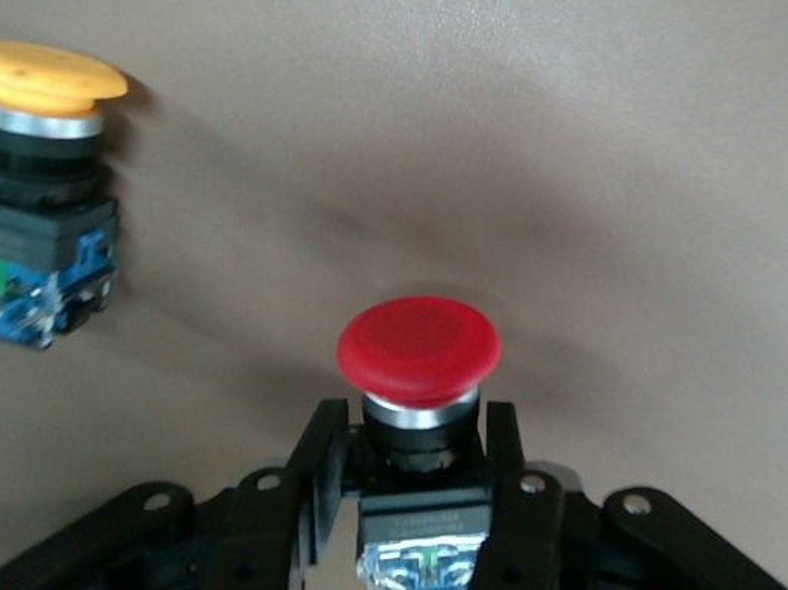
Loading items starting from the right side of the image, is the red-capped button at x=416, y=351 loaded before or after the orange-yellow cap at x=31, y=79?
Before

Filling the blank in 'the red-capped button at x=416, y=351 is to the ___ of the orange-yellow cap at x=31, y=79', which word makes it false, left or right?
Left

